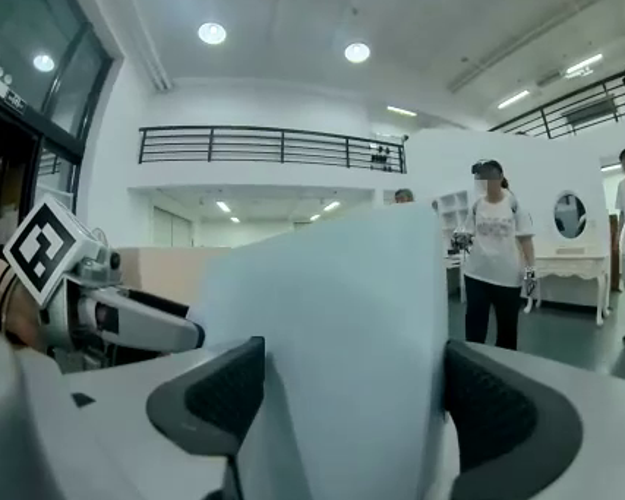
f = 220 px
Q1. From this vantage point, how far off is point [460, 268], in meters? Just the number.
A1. 2.987

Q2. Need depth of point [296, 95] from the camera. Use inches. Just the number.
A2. 183.4

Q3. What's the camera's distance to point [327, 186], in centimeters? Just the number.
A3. 456.7

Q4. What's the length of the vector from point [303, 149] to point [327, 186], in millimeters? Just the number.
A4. 998

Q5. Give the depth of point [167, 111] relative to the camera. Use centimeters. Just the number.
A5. 400.5

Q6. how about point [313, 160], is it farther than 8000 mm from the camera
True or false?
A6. false

